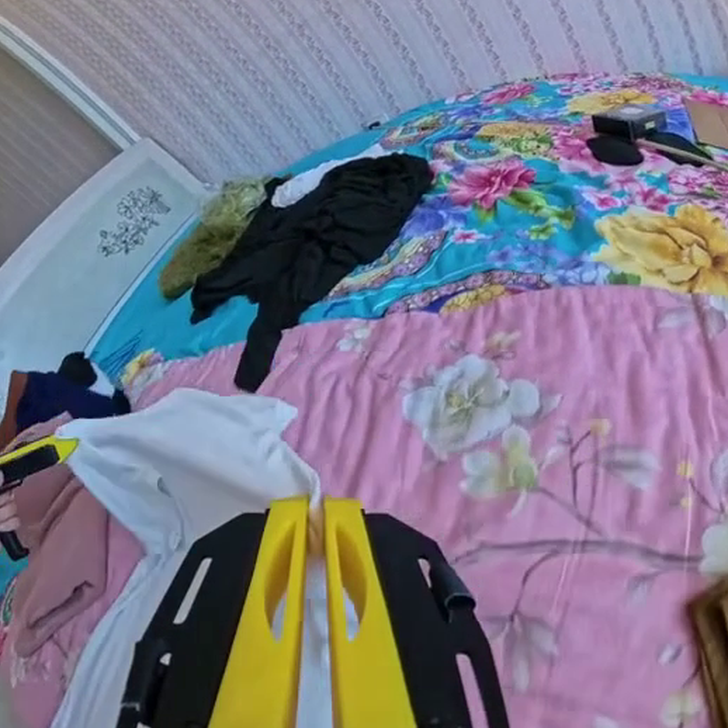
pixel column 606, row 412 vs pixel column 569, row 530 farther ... Pixel column 606, row 412.
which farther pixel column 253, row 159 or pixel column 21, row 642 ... Pixel column 253, row 159.
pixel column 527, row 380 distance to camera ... 33 centimeters.
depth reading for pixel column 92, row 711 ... 26 centimeters.
